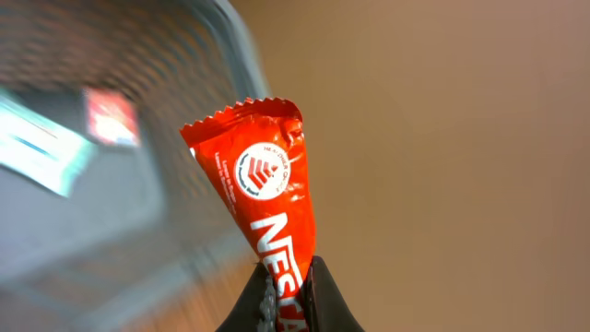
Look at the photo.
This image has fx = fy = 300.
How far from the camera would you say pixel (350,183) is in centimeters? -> 60.2 cm.
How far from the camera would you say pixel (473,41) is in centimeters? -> 43.7 cm.
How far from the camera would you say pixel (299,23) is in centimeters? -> 58.1 cm.
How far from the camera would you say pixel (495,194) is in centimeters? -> 46.5 cm.
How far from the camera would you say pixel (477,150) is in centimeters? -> 46.6 cm.
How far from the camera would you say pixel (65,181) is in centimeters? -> 40.0 cm.
